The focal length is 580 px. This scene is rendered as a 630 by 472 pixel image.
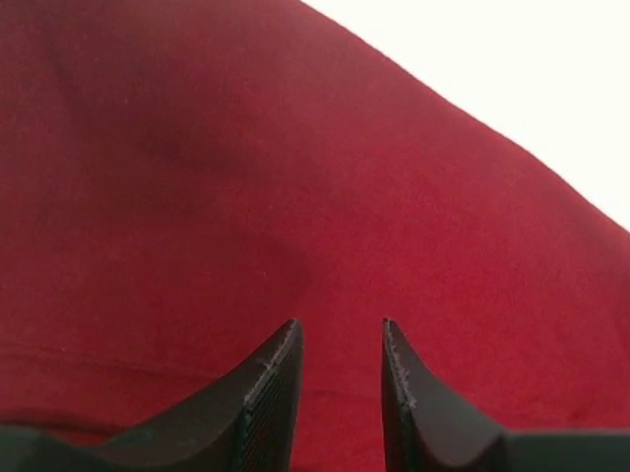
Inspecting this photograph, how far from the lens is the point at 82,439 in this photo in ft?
0.566

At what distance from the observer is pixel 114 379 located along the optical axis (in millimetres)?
171

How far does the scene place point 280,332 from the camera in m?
0.137

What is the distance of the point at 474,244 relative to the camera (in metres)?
0.223

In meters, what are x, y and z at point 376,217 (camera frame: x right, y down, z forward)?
(0.022, -0.006, 0.199)

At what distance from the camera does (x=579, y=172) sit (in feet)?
0.825

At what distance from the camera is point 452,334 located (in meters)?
0.234

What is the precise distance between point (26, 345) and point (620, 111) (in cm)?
25.1

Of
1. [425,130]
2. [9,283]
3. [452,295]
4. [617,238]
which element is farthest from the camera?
[617,238]

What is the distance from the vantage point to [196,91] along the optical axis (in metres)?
0.159

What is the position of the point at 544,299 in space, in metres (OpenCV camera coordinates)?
(0.104, 0.029, 0.251)

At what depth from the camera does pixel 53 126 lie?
0.147 m

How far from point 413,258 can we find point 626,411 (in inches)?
7.34

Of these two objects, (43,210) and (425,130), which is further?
(425,130)

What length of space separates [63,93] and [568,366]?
245mm

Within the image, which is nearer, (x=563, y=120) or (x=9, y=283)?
(x=9, y=283)

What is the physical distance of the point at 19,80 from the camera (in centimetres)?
14.1

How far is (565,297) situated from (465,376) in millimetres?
62

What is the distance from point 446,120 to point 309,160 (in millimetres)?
57

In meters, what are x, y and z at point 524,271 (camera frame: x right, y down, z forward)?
(0.090, 0.015, 0.240)

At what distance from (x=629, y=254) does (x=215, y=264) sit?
0.698ft

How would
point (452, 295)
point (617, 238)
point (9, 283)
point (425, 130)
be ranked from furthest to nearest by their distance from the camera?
1. point (617, 238)
2. point (452, 295)
3. point (425, 130)
4. point (9, 283)

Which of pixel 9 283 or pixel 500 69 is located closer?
pixel 9 283
